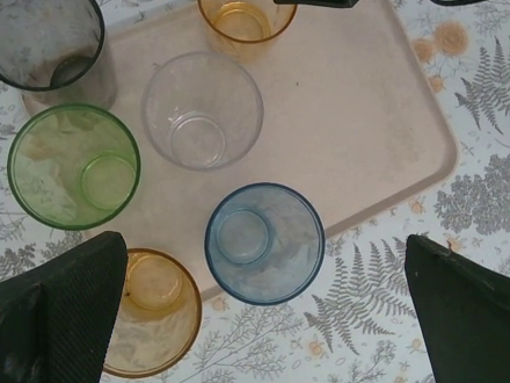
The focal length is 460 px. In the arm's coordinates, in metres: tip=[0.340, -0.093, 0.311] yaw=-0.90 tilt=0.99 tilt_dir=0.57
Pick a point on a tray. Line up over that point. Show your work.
Tray: at (358, 137)
Where the gripper would land: (221, 238)
Offset right in the picture ≈ 0.141 m
Offset up in the picture ≈ 0.105 m
Picture right, in the arm's axes = (cos(yaw), sin(yaw)) = (cos(-0.90), sin(-0.90)) = (0.622, -0.783)
Picture up, in the arm's axes = (-sin(yaw), cos(yaw)) = (0.783, 0.622)
Move = offset right · picture right + offset up · picture up = 0.141 · (0.622, -0.783) + 0.105 · (0.783, 0.622) = (0.170, -0.045) m
New position = tip + move = (0.340, -0.093) + (0.170, -0.045) = (0.510, -0.138) m
Distance to move = √(0.170² + (-0.045)²) = 0.176 m
Lined up before moving (within 0.02 m)? 0.176 ≥ 0.02, so no
